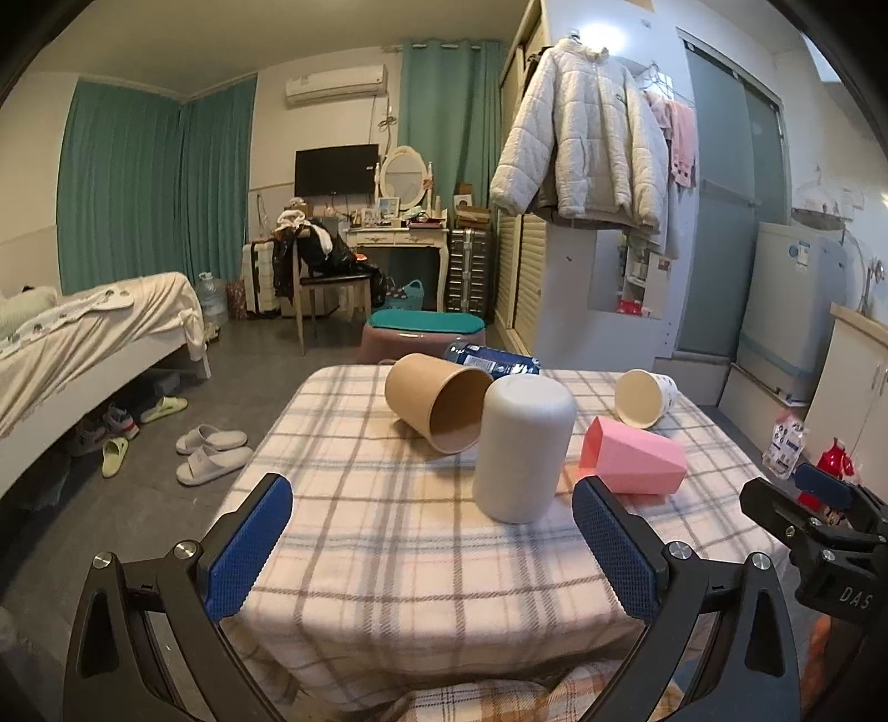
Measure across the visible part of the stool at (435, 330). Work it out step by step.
Physical size ≈ 31.9 cm
Edge pixels: (361, 338), (484, 325)
Size in pixels = √((484 - 361)² + (338 - 325)²) = 124 px
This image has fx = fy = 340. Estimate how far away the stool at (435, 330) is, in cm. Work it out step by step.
Distance from the camera = focal length · physical size / size in pixels = 340 · 31.9 / 124 = 87.5 cm
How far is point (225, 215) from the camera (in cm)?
259.7
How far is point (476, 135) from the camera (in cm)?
222.3
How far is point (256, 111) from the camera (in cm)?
214.6
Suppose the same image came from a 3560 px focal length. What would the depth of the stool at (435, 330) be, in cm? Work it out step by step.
Distance from the camera = focal length · physical size / size in pixels = 3560 · 31.9 / 124 = 915.8 cm
